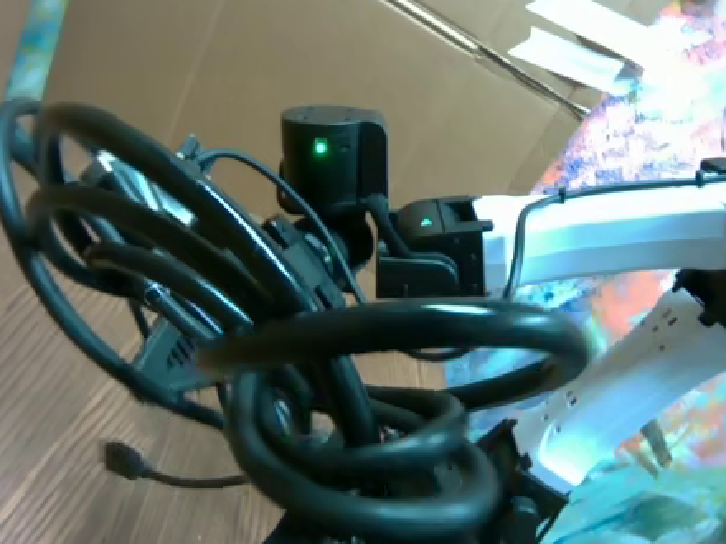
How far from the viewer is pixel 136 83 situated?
890 mm

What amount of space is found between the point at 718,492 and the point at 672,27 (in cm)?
108.1

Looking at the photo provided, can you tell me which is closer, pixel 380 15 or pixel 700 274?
pixel 700 274

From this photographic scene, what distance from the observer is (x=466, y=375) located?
112.8 cm

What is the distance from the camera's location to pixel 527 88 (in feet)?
2.804

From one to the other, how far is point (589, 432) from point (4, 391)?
498 mm

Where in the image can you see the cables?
(347, 325)

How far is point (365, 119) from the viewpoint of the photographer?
1.114ft

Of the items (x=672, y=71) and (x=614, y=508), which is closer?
(x=672, y=71)

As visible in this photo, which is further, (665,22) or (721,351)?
(665,22)

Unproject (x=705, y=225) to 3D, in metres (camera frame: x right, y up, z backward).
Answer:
(0.231, 0.032, -0.351)

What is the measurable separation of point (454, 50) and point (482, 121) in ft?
0.403

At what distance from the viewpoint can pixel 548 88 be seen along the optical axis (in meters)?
0.853

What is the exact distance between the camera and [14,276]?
1.893 ft

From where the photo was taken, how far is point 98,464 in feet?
1.502

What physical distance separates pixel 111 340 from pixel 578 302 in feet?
2.765

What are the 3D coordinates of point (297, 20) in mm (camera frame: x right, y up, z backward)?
(-100, 391, -830)

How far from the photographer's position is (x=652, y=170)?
923mm
